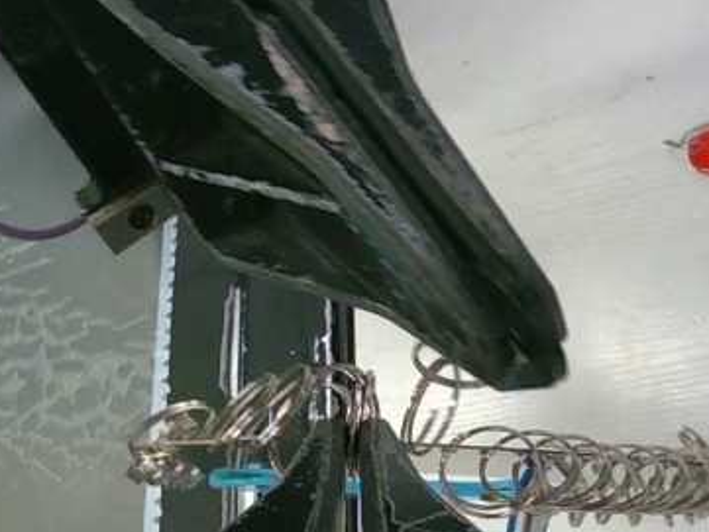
> Could you estimate how far the surface at (525, 150) is from the camera in centimeters? Roughly is fine.
About 42 centimeters
> What's the depth to the surface at (114, 523) in centimeters? Roughly is fine.
About 45 centimeters
> Which is further into the scene, the surface at (175, 346) or the surface at (484, 252)?
The surface at (175, 346)
